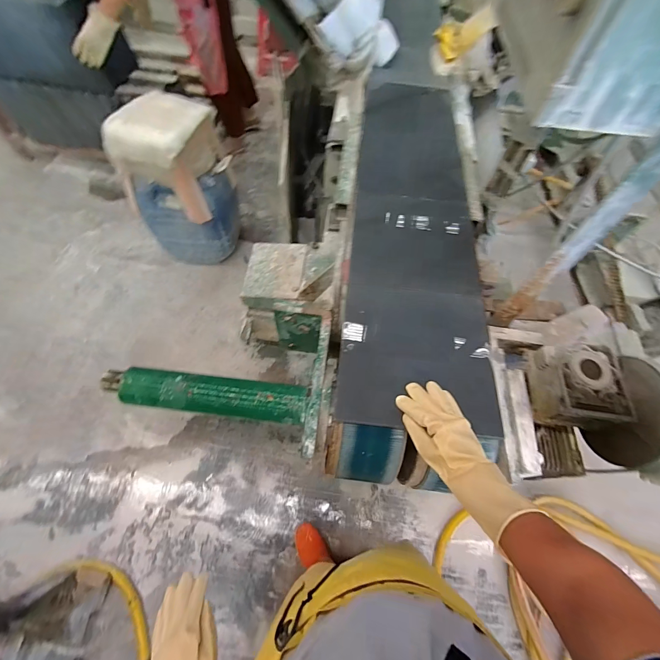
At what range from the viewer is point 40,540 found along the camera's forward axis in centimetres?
105.1

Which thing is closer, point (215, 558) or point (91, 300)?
point (215, 558)

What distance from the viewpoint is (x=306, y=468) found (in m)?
1.205

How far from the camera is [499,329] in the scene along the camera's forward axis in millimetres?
735

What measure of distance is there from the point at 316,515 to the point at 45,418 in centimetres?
109.4

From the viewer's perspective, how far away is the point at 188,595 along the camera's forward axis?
0.503m

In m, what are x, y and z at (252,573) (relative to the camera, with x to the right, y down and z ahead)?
(-0.257, 0.809, 1.052)

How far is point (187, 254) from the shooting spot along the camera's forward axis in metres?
1.520

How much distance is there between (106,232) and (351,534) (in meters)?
1.766

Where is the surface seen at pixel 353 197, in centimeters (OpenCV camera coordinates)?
(6.3, -35.1, 83.6)

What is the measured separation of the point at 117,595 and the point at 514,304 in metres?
1.451

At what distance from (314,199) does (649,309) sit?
1.572 meters

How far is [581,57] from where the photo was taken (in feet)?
1.106

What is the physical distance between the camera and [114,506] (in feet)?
3.642

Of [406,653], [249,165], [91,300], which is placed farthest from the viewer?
[249,165]

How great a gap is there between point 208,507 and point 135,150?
1.291 meters

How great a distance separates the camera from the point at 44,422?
121.2 cm

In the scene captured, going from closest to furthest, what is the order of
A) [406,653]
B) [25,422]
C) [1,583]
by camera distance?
[406,653] → [1,583] → [25,422]

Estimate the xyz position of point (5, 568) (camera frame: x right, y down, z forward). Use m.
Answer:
(-1.053, 0.775, 1.026)

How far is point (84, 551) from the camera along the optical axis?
1.050 metres

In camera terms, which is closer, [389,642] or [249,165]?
[389,642]

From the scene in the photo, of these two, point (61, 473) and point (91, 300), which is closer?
point (61, 473)

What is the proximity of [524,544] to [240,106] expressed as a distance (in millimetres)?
2390
